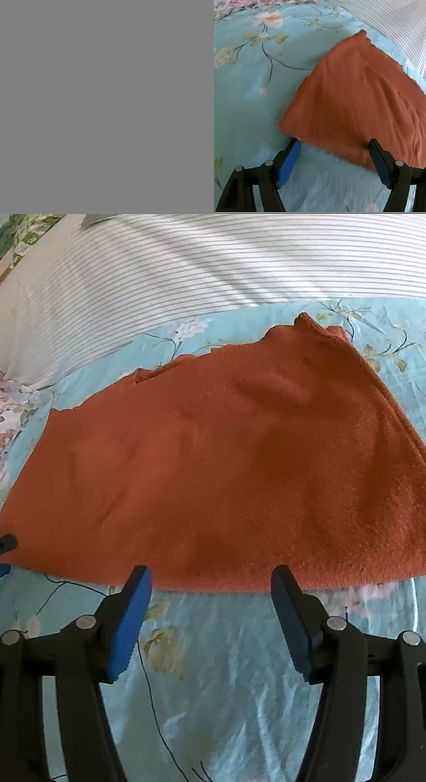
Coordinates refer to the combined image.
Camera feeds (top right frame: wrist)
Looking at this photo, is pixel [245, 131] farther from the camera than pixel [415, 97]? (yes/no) no
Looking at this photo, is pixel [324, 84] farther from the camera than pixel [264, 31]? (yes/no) no
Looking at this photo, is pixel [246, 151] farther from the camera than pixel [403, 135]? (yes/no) no
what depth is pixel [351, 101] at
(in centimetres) approx. 14.9cm
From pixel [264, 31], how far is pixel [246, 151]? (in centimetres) approx. 20.4cm
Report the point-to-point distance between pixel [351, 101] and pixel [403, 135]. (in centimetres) approx. 11.8cm
